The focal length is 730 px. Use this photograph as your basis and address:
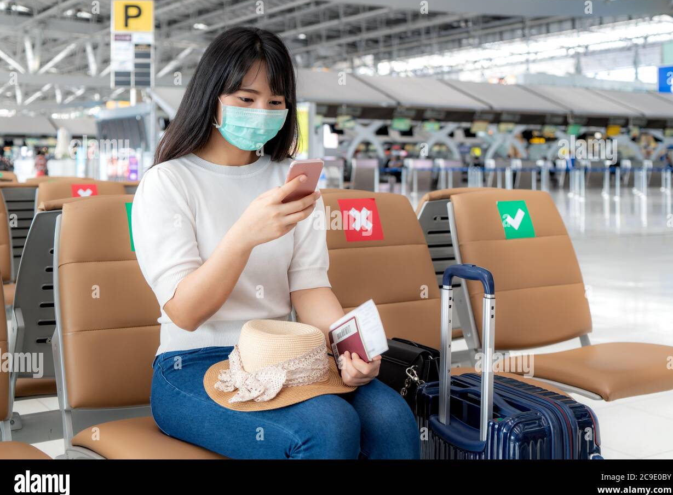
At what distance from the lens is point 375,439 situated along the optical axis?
52.8 inches

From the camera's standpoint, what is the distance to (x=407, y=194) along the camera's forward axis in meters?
18.0

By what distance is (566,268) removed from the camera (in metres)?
2.49

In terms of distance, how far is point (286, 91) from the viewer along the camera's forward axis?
5.19ft

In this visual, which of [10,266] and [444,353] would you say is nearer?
[444,353]

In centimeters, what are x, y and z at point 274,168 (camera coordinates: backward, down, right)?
(-168, -18, -14)

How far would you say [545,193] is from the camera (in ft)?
8.41

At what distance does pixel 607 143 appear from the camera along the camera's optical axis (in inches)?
815

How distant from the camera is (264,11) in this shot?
67.0 ft

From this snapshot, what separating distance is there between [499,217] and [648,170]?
21161 millimetres

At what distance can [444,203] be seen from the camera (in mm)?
2696

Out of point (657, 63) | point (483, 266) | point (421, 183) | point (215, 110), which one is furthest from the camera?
point (657, 63)

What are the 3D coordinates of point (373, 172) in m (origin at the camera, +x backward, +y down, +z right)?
(-15.62, -1.60, 0.79)

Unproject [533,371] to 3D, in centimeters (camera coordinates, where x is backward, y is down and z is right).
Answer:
(-214, 36, 57)

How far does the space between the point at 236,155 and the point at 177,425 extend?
600 millimetres

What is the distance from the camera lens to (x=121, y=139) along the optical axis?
12.3 metres

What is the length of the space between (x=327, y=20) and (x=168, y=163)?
23.4 meters

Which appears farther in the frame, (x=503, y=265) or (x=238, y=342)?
(x=503, y=265)

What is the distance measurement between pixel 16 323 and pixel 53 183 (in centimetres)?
175

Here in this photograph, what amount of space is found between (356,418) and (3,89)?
34993mm

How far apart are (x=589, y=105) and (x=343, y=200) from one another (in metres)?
13.0

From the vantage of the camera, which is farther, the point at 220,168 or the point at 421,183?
the point at 421,183

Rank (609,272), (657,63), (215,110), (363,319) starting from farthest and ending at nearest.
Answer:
(657,63) → (609,272) → (215,110) → (363,319)
